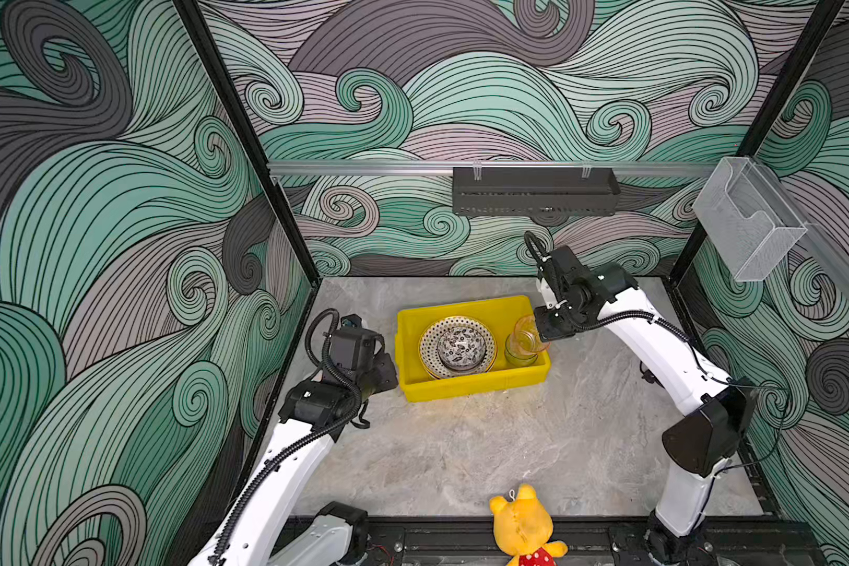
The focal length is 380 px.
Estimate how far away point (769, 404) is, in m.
0.884
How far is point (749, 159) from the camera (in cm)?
90.3
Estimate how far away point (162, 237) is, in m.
0.677
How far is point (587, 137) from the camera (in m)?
0.926
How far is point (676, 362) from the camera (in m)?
0.493
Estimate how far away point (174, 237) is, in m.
0.706
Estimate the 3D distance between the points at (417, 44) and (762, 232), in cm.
79.8
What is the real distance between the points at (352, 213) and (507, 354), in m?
0.615
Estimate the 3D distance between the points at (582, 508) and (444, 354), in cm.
45.5
